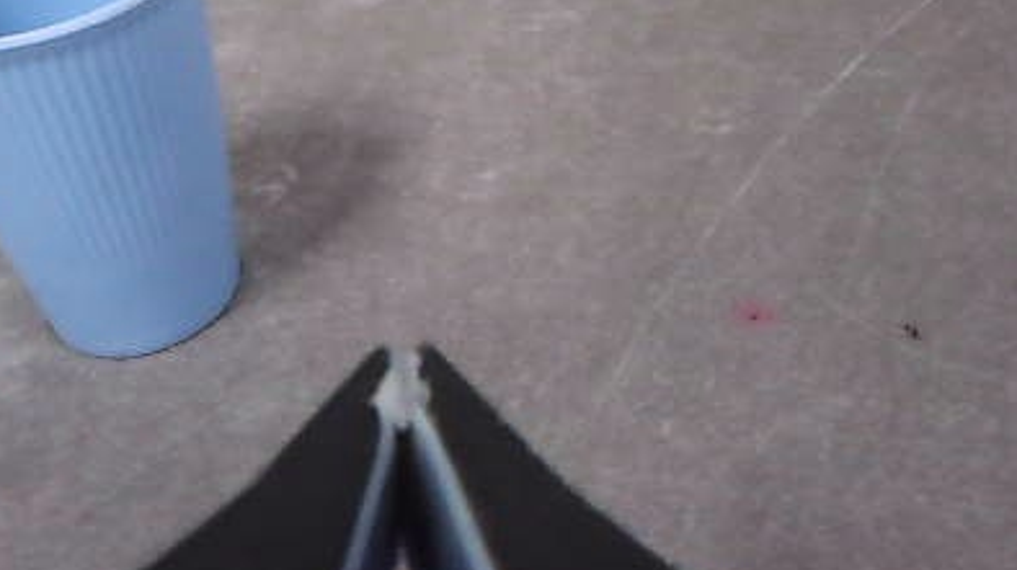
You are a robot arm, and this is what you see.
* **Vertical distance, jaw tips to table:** 0.119 meters.
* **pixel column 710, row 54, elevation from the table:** 0.000 meters.
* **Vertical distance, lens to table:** 0.215 meters.
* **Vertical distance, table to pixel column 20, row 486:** 0.000 meters.
